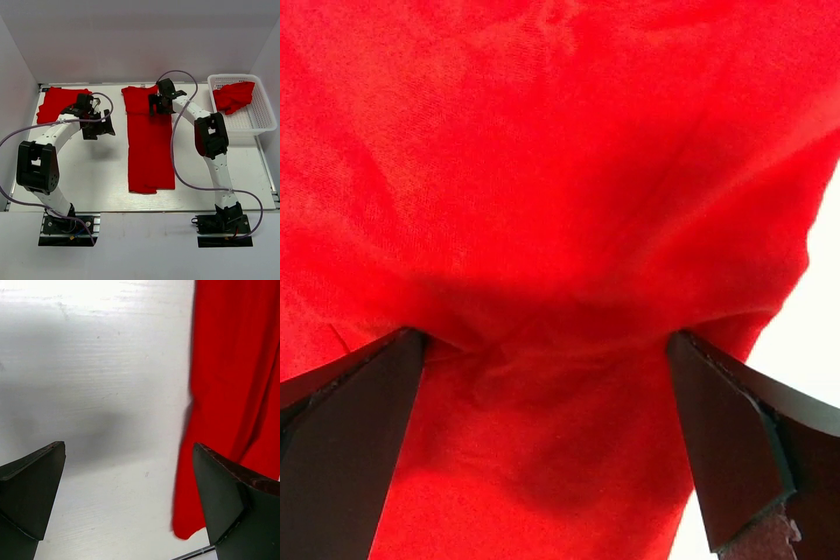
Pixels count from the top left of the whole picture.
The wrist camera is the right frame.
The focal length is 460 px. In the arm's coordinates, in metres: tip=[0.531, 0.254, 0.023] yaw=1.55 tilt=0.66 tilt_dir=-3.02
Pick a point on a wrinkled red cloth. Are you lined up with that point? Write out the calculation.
Wrinkled red cloth: at (542, 175)
Going straight down, the gripper lands at: (545, 337)
Gap right in the picture ≈ 0.002 m
Gap up in the picture ≈ 0.051 m
Picture right, in the arm's axes = (cos(yaw), sin(yaw)) = (cos(1.55), sin(1.55)) = (0.021, 1.000)
Picture up, in the arm's axes = (-sin(yaw), cos(yaw)) = (-1.000, 0.021)
Move = gap right × picture right + gap up × picture up = 0.002 × (0.021, 1.000) + 0.051 × (-1.000, 0.021) = (-0.051, 0.003) m
New position = tip + move = (0.531, 0.254) + (-0.051, 0.003) = (0.480, 0.257) m
Length of the move = √((-0.051)² + 0.003²) = 0.051 m
Lined up (within 0.02 m)? 0.051 ≥ 0.02, so no
